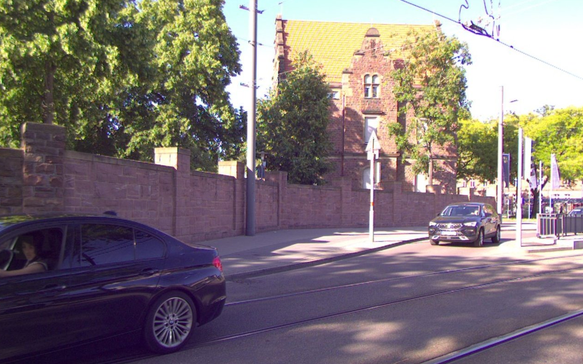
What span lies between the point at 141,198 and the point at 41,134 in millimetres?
3236

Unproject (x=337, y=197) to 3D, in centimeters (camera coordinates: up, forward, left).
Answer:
(-80, 2452, -243)

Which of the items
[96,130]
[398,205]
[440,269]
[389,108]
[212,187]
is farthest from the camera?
[389,108]

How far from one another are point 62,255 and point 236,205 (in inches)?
469

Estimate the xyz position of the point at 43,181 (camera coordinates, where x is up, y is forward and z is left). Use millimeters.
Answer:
(15, 8537, 4877)

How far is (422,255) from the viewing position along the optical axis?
43.5 ft

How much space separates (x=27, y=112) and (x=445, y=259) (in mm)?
17225

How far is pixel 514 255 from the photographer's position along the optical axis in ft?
46.1

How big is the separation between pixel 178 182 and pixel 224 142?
21.4 metres

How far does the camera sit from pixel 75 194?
9140mm

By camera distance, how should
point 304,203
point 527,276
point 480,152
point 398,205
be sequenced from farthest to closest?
point 480,152 → point 398,205 → point 304,203 → point 527,276

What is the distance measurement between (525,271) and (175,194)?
9.01 meters

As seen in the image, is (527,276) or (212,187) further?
(212,187)

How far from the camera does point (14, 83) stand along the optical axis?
54.8 feet

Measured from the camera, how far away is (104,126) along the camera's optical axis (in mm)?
37098

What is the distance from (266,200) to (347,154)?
2515 centimetres

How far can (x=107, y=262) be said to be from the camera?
4348 millimetres

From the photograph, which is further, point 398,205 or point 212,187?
point 398,205

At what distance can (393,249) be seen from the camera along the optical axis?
14588 millimetres

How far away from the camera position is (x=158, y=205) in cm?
1203

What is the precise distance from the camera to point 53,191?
8633mm

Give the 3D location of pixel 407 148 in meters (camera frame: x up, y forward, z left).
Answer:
(2.80, 41.16, -10.14)

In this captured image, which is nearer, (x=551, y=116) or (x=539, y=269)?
(x=539, y=269)
